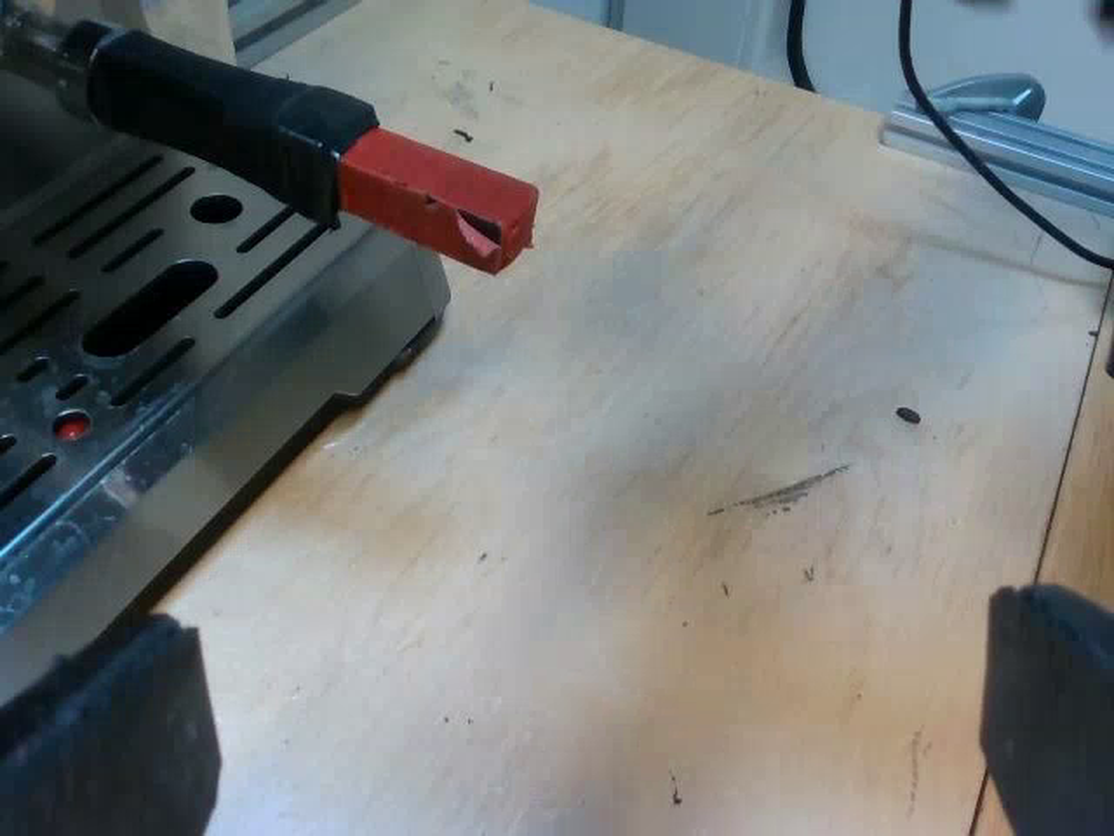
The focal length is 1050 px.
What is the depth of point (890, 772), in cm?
32.6
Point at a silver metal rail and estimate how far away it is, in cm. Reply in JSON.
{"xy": [1001, 147], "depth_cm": 55.9}
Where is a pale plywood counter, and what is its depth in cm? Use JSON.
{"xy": [698, 349], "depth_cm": 45.8}
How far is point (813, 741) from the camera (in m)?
0.331
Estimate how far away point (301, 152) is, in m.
0.256
